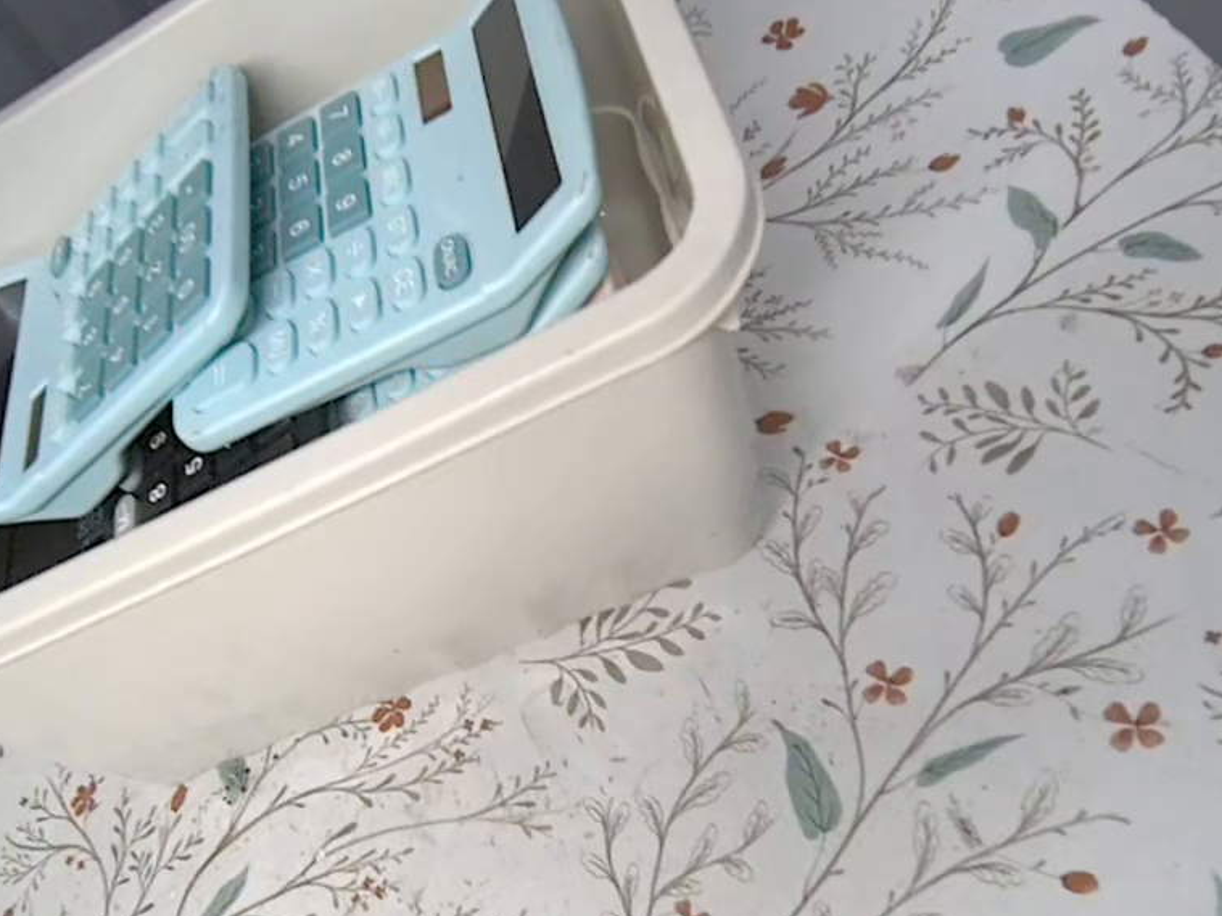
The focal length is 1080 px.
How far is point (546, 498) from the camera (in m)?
0.284
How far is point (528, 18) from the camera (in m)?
0.322
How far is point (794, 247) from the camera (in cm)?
40.5
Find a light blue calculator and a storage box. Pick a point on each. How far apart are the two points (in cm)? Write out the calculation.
Light blue calculator: pixel (429, 184), depth ≈ 32.5 cm
Storage box: pixel (557, 478), depth ≈ 27.7 cm
Offset across the image ≈ 9.4 cm
Depth offset = 32.5 - 27.7 = 4.8 cm
Total distance = √(offset across the image² + depth offset²) = √(9.4² + 4.8²) = 10.6 cm
